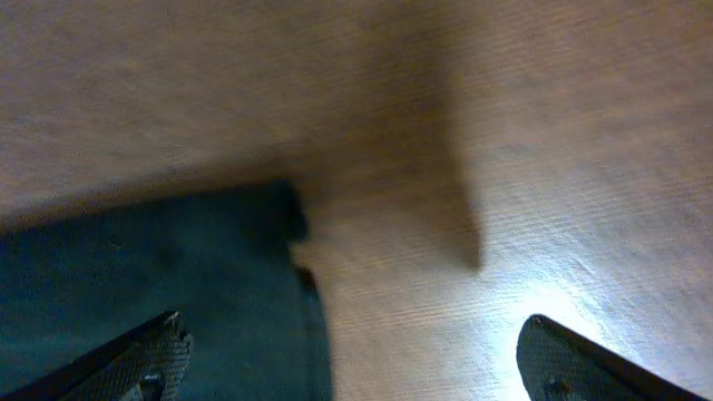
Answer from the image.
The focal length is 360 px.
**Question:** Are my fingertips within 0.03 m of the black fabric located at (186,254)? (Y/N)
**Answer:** N

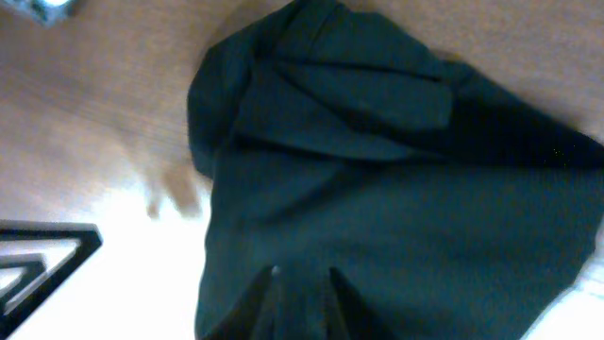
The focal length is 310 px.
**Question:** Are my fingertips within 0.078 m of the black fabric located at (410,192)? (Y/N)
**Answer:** N

